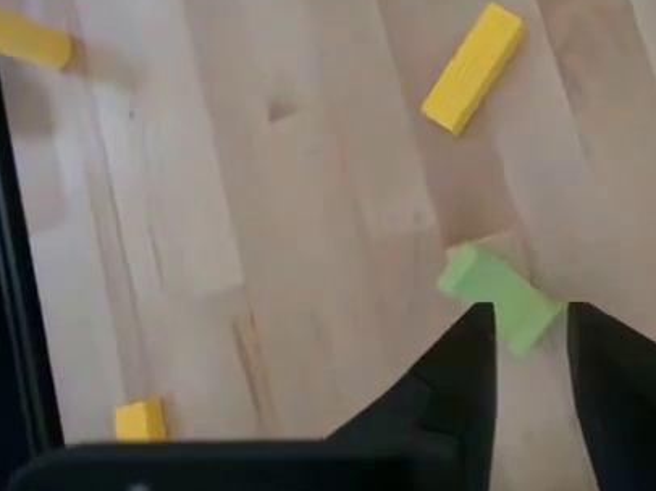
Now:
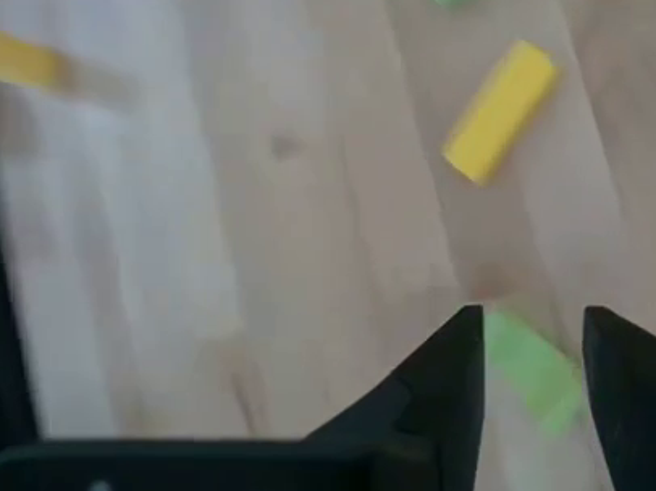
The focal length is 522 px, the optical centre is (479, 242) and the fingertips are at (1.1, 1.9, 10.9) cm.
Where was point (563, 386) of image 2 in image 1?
[531, 311]
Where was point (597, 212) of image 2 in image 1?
[562, 155]
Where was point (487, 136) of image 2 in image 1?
[462, 91]
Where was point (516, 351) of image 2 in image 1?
[490, 284]
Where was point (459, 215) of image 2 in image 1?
[438, 164]
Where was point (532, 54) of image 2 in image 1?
[502, 15]
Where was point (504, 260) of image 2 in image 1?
[479, 204]
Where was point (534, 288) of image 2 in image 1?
[506, 227]
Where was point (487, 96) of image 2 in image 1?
[461, 54]
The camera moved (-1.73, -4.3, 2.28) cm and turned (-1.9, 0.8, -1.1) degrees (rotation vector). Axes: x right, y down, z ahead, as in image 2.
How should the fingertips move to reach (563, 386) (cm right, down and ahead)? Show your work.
Same point in image 1: (531, 311)
Lens distortion: small
Without the rotation = (531, 311) rotated by (1.9, -0.8, 1.1) degrees = (522, 294)
Parallax in y = 294 - 386 = -92 px
Pixels from centre = 294 - 242 = 52 px
Depth = (focal length * move down - pixels from centre * move ahead) / parallax = (522 * (-4.3) - 52 * 2.28) / (-92) = (-2244.6 - 118.56) / (-92) = -2363.16 / (-92) = 25.7 cm
Right of the camera = (x - centre x) * depth / focal length = (563 - 479) * 25.7 / 522 = 4.1 cm
Down from the camera = (y - centre y) * depth / focal length = (386 - 242) * 25.7 / 522 = 7.1 cm
From the fingertips = (right, down, depth) - fingertips = (4.1, 7.1, 25.7) - (1.1, 1.9, 10.9) = (3.0, 5.2, 14.8) cm
Between the fingers? no
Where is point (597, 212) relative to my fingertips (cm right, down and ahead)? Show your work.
Same point in image 1: (562, 155)
Lens distortion: small
Without the rotation = (562, 155) rotated by (1.9, -0.8, 1.1) degrees = (557, 139)
Parallax in y = 139 - 212 = -73 px
Pixels from centre = 139 - 242 = -103 px
Depth = (focal length * move down - pixels from centre * move ahead) / parallax = (522 * (-4.3) - (-103) * 2.28) / (-73) = (-2244.6 - (-234.84)) / (-73) = -2009.76 / (-73) = 27.5 cm
Right of the camera = (x - centre x) * depth / focal length = (597 - 479) * 27.5 / 522 = 6.2 cm
Down from the camera = (y - centre y) * depth / focal length = (212 - 242) * 27.5 / 522 = -1.6 cm
From the fingertips = (right, down, depth) - fingertips = (6.2, -1.6, 27.5) - (1.1, 1.9, 10.9) = (5.1, -3.5, 16.6) cm
Between the fingers? no
